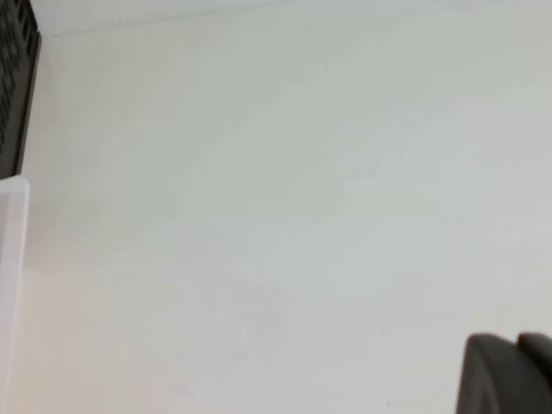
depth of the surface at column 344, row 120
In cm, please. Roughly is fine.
It's 44 cm away.
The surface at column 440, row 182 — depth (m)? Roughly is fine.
Its depth is about 0.39 m.
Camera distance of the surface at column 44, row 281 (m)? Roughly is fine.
Depth: 0.35 m.
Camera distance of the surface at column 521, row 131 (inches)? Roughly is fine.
Estimated at 17 in.
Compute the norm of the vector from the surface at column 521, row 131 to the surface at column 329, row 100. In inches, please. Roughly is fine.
My estimate is 5 in.
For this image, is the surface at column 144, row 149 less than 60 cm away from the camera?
yes
